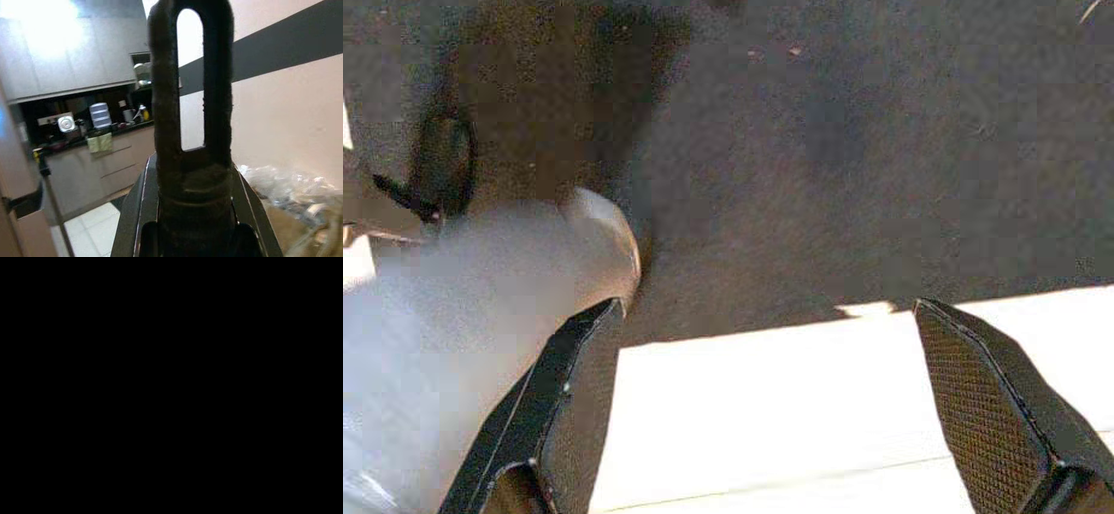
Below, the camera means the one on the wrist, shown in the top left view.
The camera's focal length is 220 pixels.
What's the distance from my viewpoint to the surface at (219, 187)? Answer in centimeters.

6.2

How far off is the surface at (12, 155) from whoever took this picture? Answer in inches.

19.8

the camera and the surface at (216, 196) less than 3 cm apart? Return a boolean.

false

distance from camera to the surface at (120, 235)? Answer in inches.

2.5

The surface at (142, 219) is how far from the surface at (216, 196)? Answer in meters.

0.023

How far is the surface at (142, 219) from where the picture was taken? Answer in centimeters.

6.5

